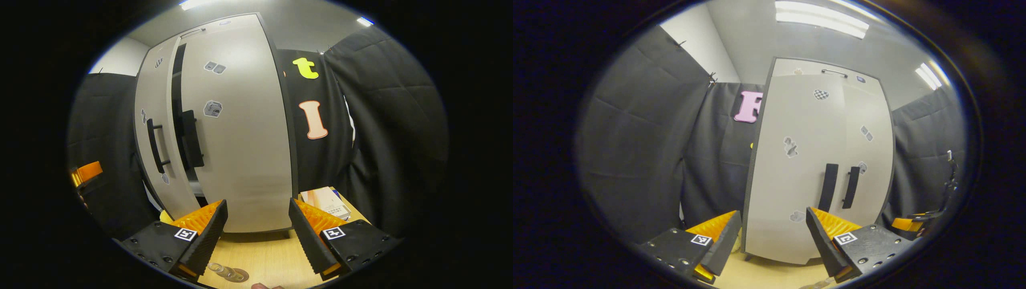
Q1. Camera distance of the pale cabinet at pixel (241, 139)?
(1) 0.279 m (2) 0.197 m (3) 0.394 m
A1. (1)

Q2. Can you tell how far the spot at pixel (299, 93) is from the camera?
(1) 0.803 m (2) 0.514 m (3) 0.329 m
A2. (1)

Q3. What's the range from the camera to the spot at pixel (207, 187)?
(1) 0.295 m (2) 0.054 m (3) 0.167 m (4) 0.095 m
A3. (1)

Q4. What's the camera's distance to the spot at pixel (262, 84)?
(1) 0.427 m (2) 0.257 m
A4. (2)

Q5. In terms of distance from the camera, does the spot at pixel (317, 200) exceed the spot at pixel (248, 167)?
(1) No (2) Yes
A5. (2)

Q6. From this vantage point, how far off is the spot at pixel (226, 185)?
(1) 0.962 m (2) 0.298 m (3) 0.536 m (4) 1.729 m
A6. (2)

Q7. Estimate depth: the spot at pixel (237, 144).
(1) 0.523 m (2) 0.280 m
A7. (2)

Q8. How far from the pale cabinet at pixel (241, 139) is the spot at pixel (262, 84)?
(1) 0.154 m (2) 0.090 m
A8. (1)

